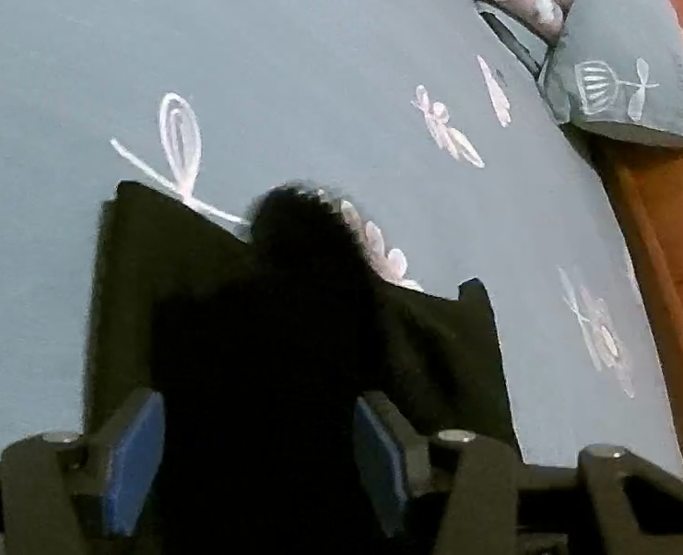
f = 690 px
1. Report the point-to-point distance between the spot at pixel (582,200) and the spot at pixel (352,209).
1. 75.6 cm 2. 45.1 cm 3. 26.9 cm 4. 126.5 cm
1
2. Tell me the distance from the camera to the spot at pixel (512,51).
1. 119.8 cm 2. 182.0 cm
1
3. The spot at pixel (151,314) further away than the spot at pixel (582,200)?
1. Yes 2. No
2
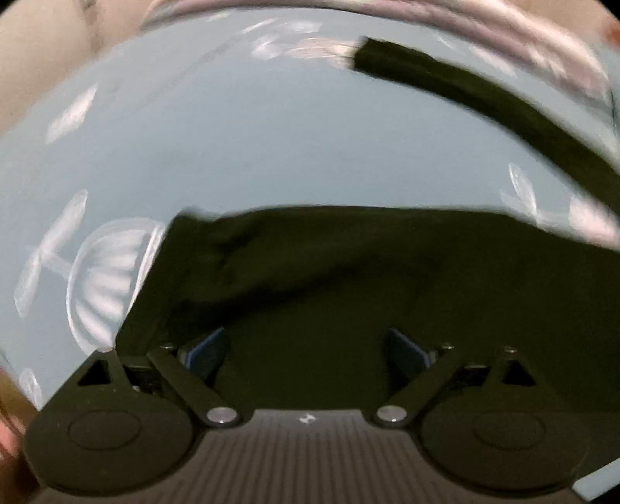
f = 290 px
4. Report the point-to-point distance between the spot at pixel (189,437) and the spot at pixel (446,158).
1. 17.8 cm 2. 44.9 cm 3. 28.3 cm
3
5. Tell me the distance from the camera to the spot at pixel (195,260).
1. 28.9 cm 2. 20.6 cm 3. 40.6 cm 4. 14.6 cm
4
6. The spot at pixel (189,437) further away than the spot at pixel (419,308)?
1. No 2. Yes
1
